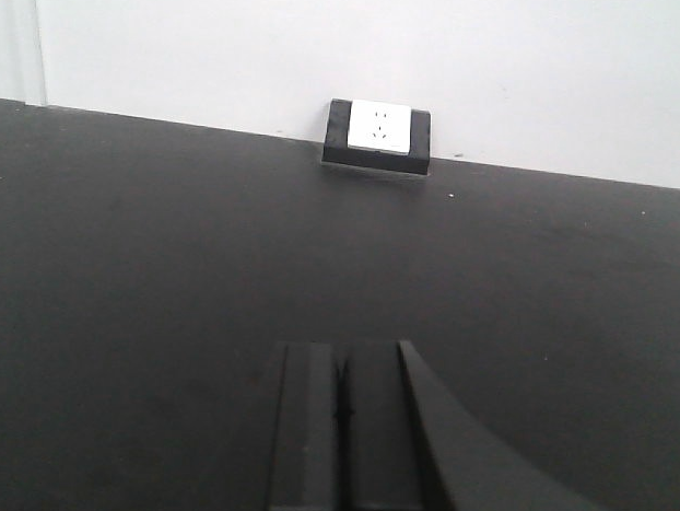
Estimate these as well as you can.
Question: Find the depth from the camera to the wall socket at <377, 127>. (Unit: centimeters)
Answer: About 76.0 cm

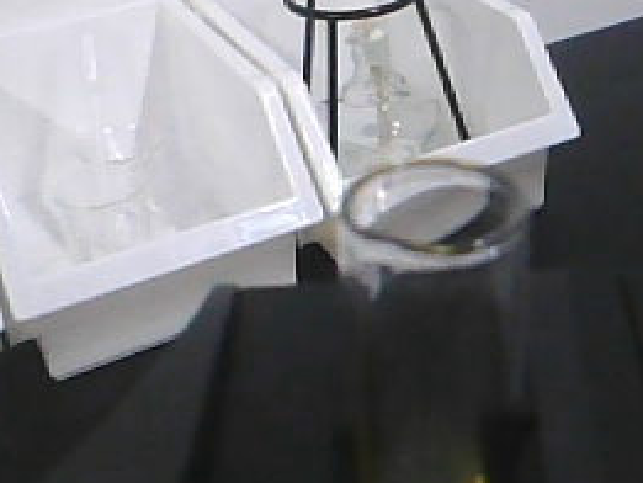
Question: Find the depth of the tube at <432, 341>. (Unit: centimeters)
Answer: About 9.8 cm

